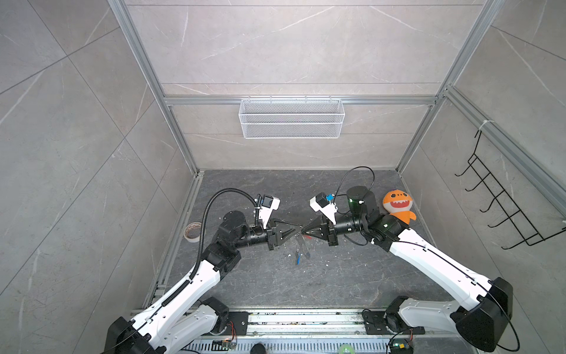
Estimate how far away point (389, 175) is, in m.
1.22
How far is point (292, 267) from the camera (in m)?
0.88
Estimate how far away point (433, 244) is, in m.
1.00
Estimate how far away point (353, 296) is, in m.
0.81
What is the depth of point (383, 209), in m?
1.04
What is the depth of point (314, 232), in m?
0.65
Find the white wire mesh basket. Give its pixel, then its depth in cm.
(325, 121), 90.1 cm
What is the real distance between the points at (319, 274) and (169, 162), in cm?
84.9
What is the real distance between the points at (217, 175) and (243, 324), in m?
0.75
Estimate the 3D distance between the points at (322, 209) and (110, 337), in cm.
51.5
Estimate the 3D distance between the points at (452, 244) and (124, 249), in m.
1.27
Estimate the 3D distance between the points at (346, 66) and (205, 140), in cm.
74.9
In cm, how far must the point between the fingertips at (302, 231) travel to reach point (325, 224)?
8.3
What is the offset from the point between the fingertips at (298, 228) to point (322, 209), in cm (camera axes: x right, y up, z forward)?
6.1, 6.1, -5.8
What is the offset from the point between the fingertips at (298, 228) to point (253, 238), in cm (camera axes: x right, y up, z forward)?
-12.7, -2.0, -5.4
